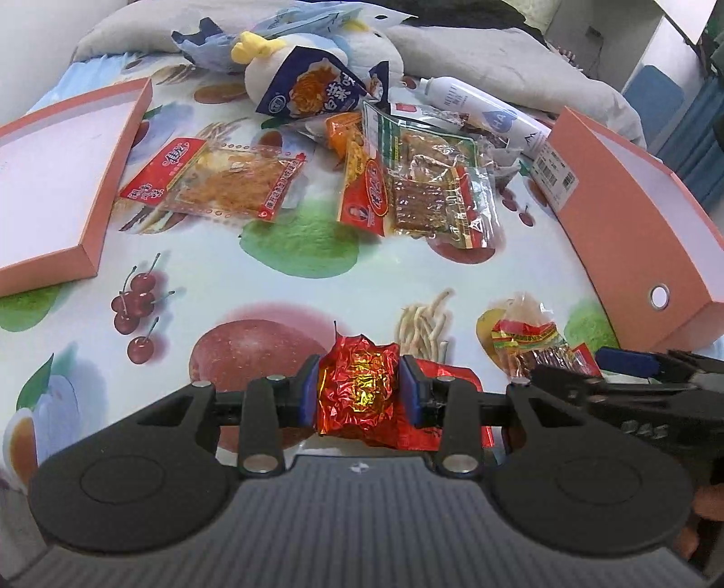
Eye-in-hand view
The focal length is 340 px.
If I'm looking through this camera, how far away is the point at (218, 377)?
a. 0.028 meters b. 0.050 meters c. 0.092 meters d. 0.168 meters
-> d
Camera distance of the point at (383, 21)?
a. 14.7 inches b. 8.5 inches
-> a
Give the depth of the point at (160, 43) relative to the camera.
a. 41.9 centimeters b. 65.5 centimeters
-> a
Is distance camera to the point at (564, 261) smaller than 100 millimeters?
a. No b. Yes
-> a
